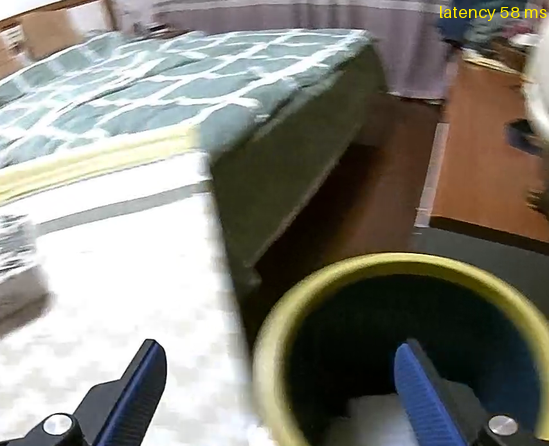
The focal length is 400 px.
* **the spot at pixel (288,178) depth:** 1173 millimeters
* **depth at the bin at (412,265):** 333 millimeters
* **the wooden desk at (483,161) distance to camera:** 746 millimeters
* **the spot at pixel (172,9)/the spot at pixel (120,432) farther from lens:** The spot at pixel (172,9)
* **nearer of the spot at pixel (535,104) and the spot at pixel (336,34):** The spot at pixel (535,104)
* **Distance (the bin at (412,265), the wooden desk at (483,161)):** 548 millimeters
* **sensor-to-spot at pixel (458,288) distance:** 320 millimeters
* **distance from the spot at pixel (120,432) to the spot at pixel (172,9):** 3710 millimeters
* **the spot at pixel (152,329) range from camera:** 233 millimeters
